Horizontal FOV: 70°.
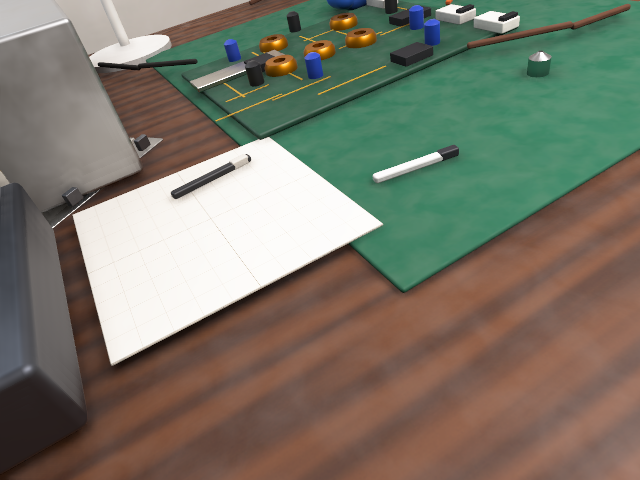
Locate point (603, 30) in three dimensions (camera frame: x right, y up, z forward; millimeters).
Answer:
(554, 409, 890)

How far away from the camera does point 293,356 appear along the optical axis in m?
0.45

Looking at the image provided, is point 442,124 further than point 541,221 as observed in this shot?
Yes

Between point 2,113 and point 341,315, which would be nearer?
point 341,315

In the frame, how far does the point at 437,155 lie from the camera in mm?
639

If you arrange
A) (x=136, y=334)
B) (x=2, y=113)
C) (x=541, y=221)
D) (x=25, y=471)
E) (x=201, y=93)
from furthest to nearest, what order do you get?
(x=201, y=93) > (x=2, y=113) > (x=541, y=221) > (x=136, y=334) > (x=25, y=471)

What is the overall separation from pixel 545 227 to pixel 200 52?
1.08 metres

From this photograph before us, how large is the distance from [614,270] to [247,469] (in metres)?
0.40

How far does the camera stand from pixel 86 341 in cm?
51.6

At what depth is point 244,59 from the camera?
3.633 feet

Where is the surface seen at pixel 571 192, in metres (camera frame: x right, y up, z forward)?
(0.309, 0.058, 0.559)

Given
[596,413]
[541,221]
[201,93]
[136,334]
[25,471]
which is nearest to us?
[596,413]

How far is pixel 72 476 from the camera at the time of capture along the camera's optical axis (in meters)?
0.40

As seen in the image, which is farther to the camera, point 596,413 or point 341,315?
point 341,315

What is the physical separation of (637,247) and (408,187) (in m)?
0.27

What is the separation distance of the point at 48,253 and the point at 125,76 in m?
0.84

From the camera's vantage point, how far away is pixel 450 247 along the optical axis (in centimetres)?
51.4

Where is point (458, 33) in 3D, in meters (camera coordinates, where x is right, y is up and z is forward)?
(0.298, 0.444, 0.980)

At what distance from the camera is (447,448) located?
35.8cm

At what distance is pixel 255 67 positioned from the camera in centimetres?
93.4

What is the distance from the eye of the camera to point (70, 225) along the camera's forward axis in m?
0.71

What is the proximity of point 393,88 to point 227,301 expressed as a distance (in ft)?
1.84

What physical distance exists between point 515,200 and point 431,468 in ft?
1.11
